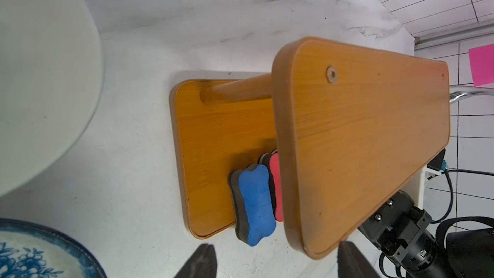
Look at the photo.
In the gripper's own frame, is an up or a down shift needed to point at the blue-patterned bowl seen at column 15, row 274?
down
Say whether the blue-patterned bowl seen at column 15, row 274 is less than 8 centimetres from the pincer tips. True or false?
false
